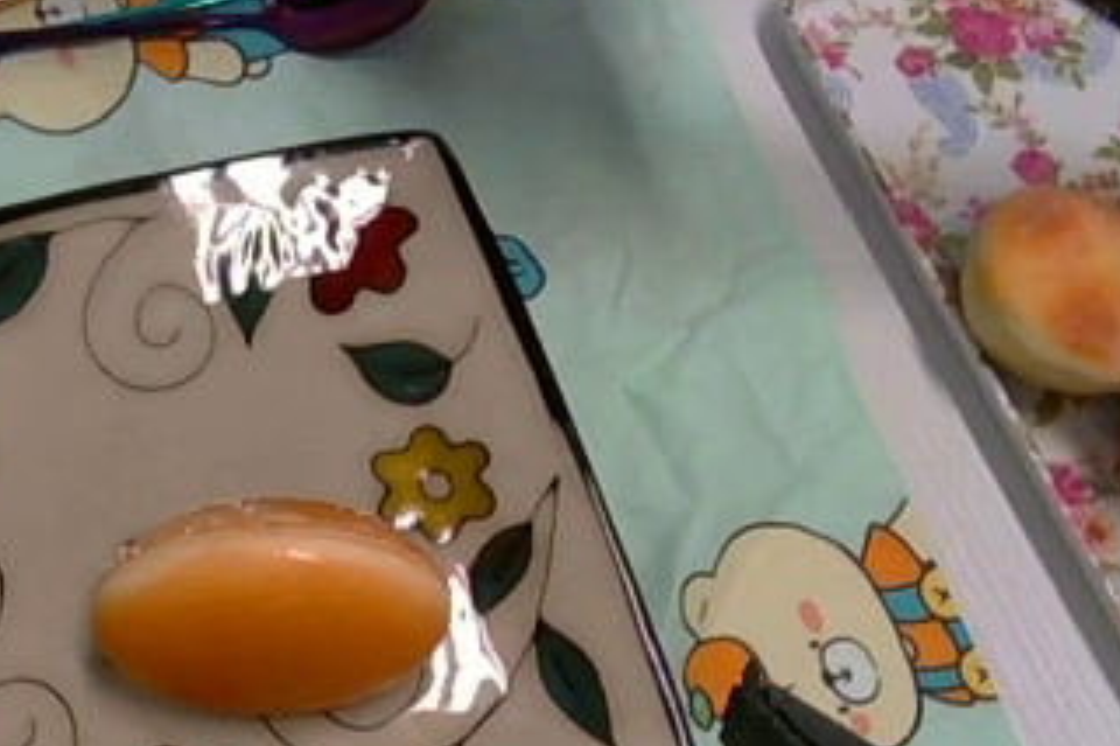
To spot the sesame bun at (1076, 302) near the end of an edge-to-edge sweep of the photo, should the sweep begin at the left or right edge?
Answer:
left
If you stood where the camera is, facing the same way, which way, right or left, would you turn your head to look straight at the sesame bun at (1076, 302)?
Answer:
right
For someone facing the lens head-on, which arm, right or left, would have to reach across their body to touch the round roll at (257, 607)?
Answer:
left
